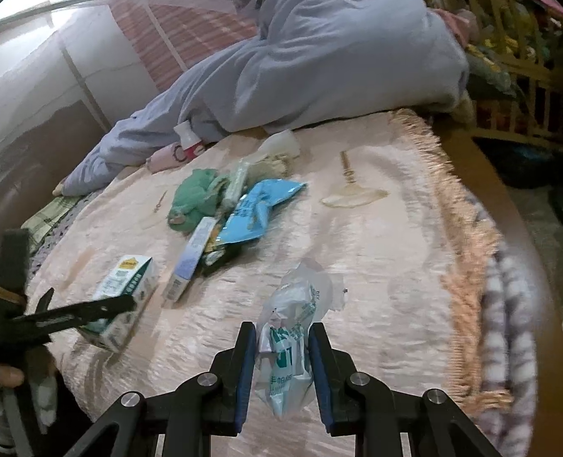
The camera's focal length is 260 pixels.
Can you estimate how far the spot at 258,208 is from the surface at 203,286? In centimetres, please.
About 9.5 centimetres, straight-line.

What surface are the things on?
They are on what looks like a bed with a pale beige cover.

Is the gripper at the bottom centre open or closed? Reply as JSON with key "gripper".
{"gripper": "open"}

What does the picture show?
Black robot gripper fingers are on either side of a clear crumpled plastic item, with a box, crumpled green and blue items and a bundled grey blanket beyond.

